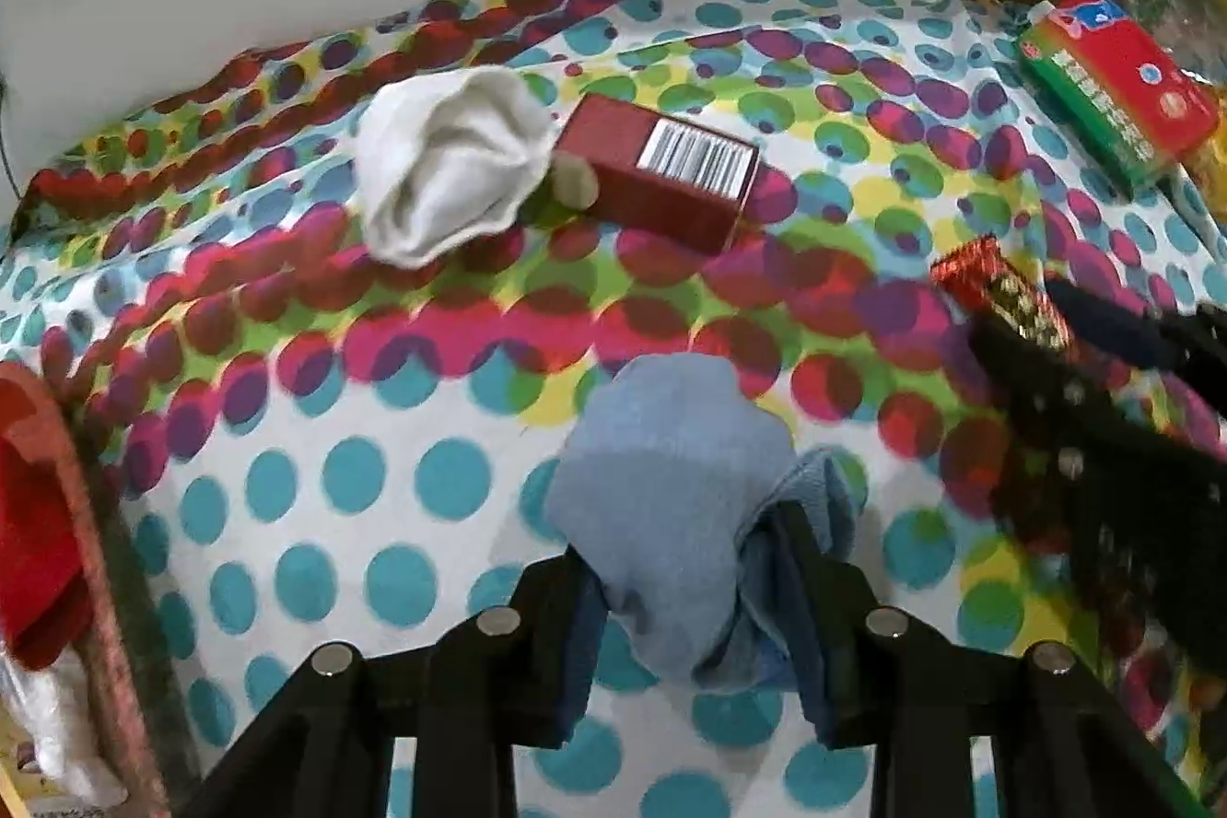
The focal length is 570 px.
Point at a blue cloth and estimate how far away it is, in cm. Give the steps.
Position in the image: (672, 464)
Edges: (617, 616), (786, 426)
Size in pixels = √((786 − 617)² + (616 − 426)²) = 254 px
True size ≈ 5.2 cm
Distance from the camera = focal length × true size ÷ size in pixels = 570 × 5.2 ÷ 254 = 11.7 cm
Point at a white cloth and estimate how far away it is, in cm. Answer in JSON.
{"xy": [448, 148], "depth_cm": 14.2}
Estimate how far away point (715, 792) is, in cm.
12.1
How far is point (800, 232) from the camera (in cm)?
19.5
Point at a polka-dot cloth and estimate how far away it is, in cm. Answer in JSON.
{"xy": [324, 439], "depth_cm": 15.3}
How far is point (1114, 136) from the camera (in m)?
0.210
